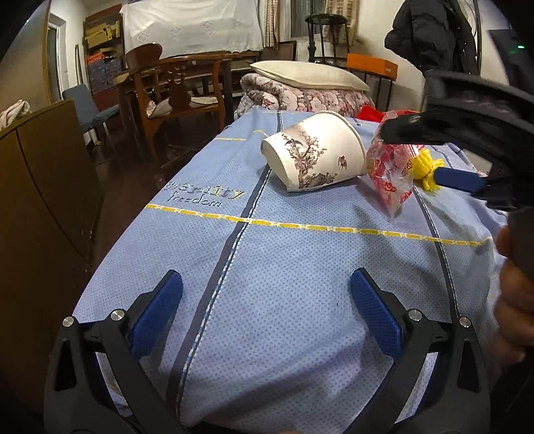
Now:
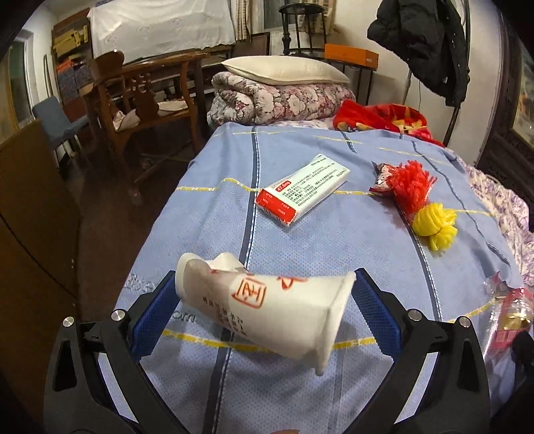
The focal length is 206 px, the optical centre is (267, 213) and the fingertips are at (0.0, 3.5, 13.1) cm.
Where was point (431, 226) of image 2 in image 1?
[421, 167]
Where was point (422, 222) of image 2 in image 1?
[414, 165]
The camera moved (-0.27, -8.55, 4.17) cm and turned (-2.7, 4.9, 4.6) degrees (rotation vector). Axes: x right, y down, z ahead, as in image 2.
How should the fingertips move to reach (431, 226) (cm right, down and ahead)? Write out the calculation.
Same point in image 1: (421, 167)
Lens distortion: too large to triangulate
Estimated depth ≈ 14.7 cm
Right of the camera ≈ 15.4 cm
Down from the camera ≈ 1.2 cm
Offset = (right, down, depth) − fingertips = (15.4, 1.2, 14.7) − (0.0, 3.5, 13.1) = (15.4, -2.3, 1.6) cm
Between the fingers? no
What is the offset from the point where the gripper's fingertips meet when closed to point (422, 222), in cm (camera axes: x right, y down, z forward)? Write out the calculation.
Same point in image 1: (414, 165)
Lens distortion: too large to triangulate
Estimated depth ≈ 15.5 cm
Right of the camera ≈ 14.8 cm
Down from the camera ≈ 0.9 cm
Offset = (right, down, depth) − fingertips = (14.8, 0.9, 15.5) − (0.0, 3.5, 13.1) = (14.8, -2.6, 2.4) cm
Between the fingers? no
